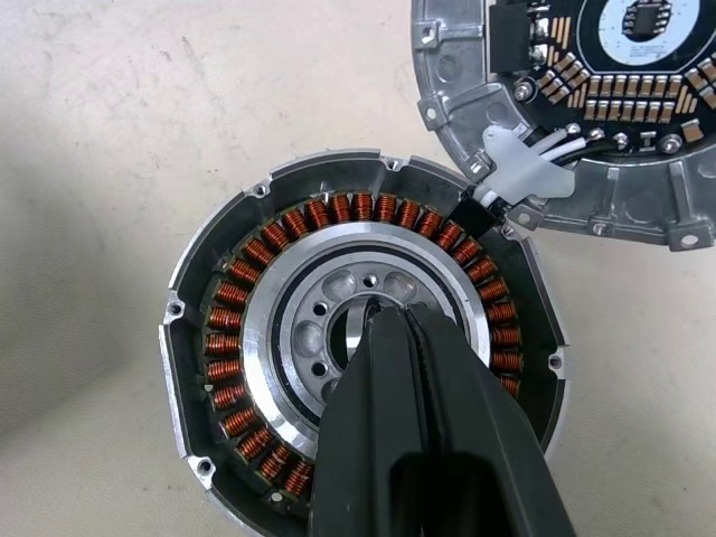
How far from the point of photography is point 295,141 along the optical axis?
0.477 feet

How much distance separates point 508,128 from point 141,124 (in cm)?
11.0

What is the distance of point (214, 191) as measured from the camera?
0.450 feet

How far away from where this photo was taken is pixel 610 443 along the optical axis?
5.30 inches

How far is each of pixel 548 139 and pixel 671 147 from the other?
25 mm

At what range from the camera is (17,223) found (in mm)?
126

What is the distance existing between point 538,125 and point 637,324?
83mm

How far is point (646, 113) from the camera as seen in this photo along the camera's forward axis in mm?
97

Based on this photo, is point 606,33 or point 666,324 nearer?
point 606,33

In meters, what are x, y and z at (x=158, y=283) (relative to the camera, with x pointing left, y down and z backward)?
(0.057, 0.004, -0.128)

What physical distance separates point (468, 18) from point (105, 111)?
11.2cm

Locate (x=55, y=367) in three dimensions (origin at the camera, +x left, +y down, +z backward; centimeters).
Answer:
(8.0, 2.6, -11.8)

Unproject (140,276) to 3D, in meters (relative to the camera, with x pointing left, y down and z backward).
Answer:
(0.062, 0.002, -0.127)

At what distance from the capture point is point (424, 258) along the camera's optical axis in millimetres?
116

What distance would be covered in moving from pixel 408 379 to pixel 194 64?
0.13 meters

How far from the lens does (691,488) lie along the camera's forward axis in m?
0.14

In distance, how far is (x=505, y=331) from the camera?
11.5 cm

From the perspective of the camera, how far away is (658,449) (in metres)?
0.14

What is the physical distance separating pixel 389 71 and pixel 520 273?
0.290ft

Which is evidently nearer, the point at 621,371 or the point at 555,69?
the point at 555,69

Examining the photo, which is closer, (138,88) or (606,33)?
(606,33)
